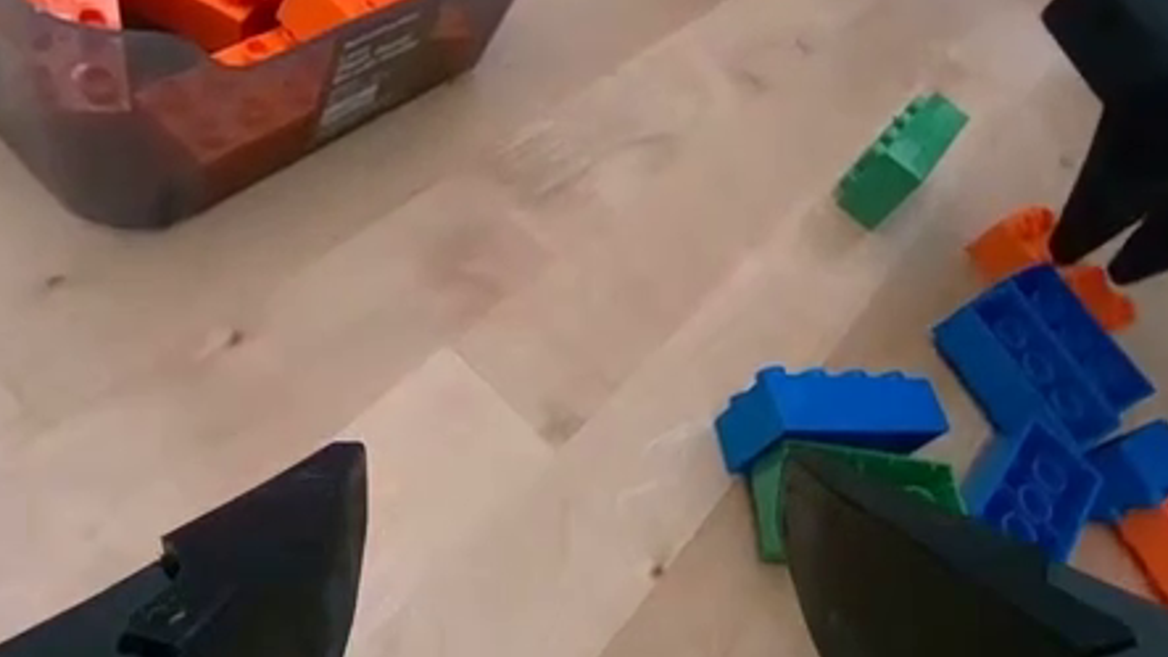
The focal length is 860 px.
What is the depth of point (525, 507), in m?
0.250
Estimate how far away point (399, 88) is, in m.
0.298
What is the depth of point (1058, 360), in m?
0.316
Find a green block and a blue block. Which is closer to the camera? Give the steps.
Green block: pixel (887, 178), depth: about 34.4 cm
Blue block: pixel (874, 410), depth: about 26.9 cm
Depths: 26.9 < 34.4
Closer: blue block
